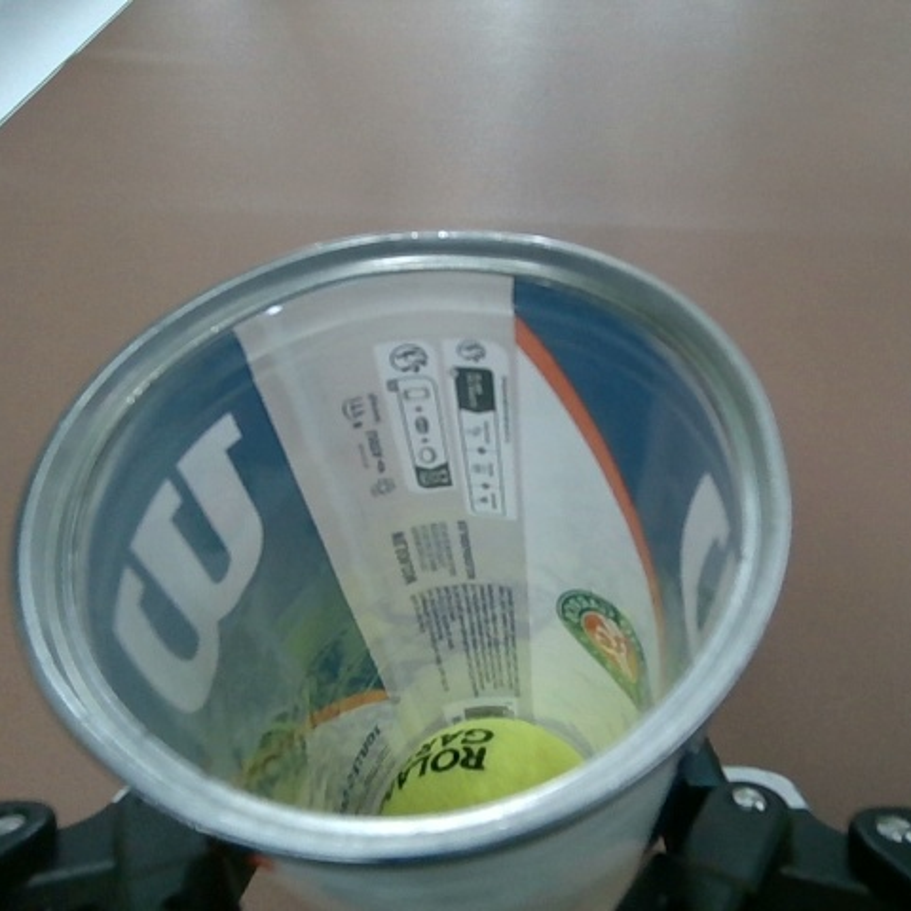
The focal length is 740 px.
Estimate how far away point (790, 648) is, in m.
0.284
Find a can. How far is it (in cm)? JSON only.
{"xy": [414, 483], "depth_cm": 15.2}
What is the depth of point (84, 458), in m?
0.106
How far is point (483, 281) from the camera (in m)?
0.131
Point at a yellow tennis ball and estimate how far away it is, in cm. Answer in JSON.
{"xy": [479, 760], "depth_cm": 17.0}
